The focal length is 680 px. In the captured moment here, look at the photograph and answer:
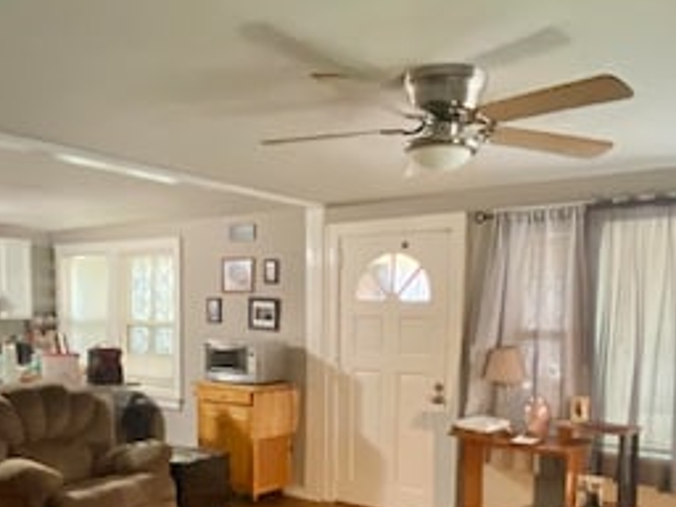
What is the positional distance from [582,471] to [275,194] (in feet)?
8.69

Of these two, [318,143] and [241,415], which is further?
[241,415]

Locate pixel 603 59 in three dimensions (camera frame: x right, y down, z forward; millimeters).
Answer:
(839, -586, 2292)

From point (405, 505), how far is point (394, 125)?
2.75 metres

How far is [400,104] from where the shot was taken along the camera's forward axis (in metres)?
2.70

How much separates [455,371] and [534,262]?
865 millimetres

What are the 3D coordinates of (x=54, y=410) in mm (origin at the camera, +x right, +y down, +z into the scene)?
(-1707, 961, 3969)

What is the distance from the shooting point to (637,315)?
3.69 meters

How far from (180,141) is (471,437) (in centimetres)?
223

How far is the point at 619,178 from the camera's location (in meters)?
3.96

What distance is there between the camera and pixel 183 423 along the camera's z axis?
5.86 m

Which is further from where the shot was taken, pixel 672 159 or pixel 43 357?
pixel 43 357

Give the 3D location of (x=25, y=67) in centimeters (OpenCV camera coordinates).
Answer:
(-106, -60, 245)

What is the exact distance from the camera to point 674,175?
12.4ft

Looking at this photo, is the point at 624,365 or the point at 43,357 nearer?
the point at 624,365

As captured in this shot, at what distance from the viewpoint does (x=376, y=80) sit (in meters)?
2.38

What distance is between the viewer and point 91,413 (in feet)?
13.6

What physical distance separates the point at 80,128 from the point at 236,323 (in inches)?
105

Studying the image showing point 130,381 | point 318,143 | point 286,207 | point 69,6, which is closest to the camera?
point 69,6

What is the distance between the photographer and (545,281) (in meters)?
4.01

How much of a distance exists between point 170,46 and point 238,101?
548mm

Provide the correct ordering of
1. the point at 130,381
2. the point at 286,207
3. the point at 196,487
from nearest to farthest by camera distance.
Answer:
the point at 196,487 → the point at 286,207 → the point at 130,381

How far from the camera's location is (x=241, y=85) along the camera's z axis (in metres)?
2.60
